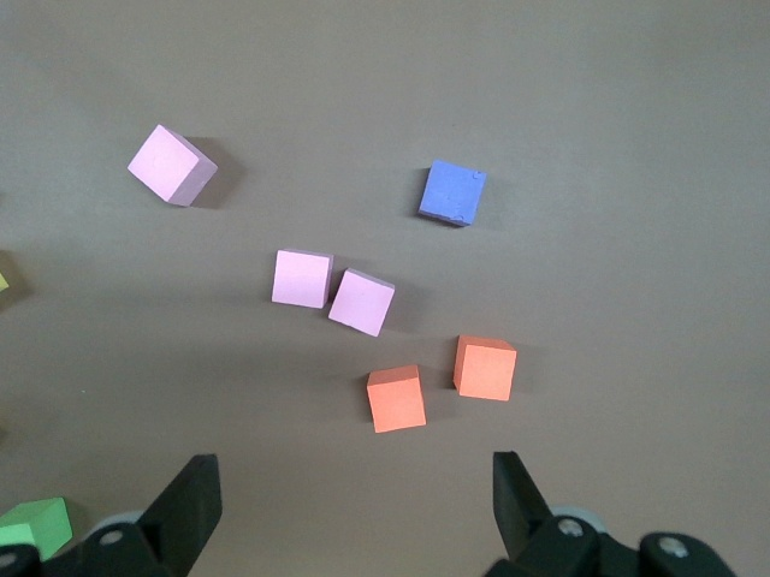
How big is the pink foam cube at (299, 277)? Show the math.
Physical size ~ 6.3 cm
Opposite edges: (274, 274), (329, 282)
Apparent size = sqrt((329 - 274)**2 + (282 - 274)**2) = 56 px
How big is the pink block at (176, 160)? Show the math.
Physical size ~ 6.9 cm
Opposite edges: (154, 191), (190, 143)
Apparent size = sqrt((190 - 154)**2 + (191 - 143)**2) = 60 px
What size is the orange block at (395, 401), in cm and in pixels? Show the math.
Physical size ~ 7.0 cm
Opposite edges: (390, 370), (400, 428)
Apparent size = sqrt((400 - 390)**2 + (428 - 370)**2) = 59 px
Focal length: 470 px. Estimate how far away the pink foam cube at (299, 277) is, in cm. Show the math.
Depth = focal length * physical size / apparent size = 470 * 6.3 / 56 = 52.9 cm
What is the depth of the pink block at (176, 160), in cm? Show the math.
Depth = focal length * physical size / apparent size = 470 * 6.9 / 60 = 54.0 cm
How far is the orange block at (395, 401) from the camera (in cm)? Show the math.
Depth = focal length * physical size / apparent size = 470 * 7.0 / 59 = 55.8 cm
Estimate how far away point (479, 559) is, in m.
0.63
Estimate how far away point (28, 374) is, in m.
0.61
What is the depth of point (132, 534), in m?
0.10
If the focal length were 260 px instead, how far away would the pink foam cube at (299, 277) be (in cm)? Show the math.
Depth = focal length * physical size / apparent size = 260 * 6.3 / 56 = 29.2 cm
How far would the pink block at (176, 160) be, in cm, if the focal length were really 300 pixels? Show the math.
Depth = focal length * physical size / apparent size = 300 * 6.9 / 60 = 34.5 cm
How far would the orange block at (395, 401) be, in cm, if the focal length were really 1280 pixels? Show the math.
Depth = focal length * physical size / apparent size = 1280 * 7.0 / 59 = 151.9 cm
